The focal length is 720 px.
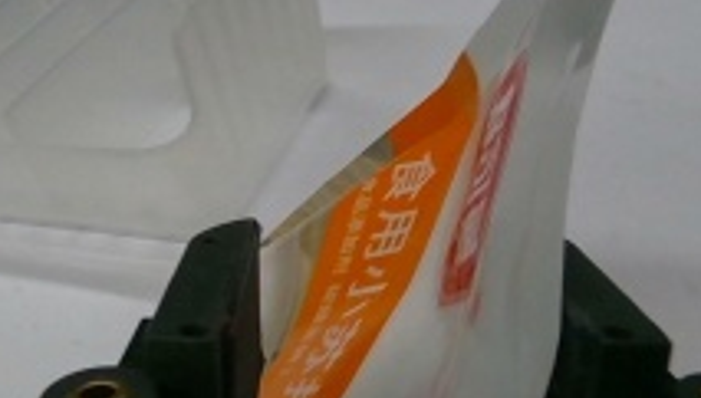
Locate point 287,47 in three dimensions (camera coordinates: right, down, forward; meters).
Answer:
(-0.027, -0.064, 0.310)

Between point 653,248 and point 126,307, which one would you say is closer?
point 653,248

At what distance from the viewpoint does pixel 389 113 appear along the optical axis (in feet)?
1.090

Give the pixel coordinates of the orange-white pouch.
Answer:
(439, 291)

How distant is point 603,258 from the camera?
24.0 centimetres

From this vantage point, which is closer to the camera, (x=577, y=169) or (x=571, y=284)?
(x=571, y=284)

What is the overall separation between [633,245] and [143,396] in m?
0.208

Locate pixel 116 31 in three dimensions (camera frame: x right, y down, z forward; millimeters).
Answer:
(-110, -78, 336)

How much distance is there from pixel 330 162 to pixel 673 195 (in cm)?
13.5

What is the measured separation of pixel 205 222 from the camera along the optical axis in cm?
28.2

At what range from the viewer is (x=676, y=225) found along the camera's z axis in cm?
24.4

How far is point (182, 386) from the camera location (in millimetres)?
73

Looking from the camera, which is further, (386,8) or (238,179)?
(386,8)

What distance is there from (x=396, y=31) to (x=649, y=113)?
14.7 centimetres

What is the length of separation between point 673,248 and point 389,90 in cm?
15.5

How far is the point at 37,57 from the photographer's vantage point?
0.346 m

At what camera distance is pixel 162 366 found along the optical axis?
73mm

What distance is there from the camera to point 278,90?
1.005 feet
